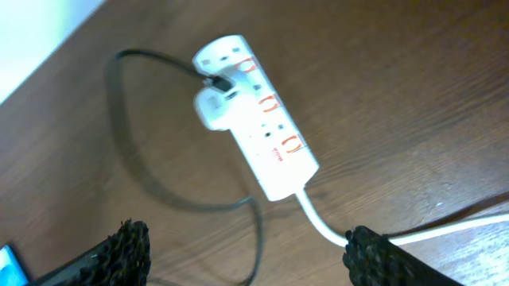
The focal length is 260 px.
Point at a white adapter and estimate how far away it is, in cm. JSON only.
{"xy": [244, 110], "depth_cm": 28.6}
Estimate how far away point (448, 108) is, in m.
0.27
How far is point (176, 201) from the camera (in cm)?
36.4
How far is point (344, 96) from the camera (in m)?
0.30
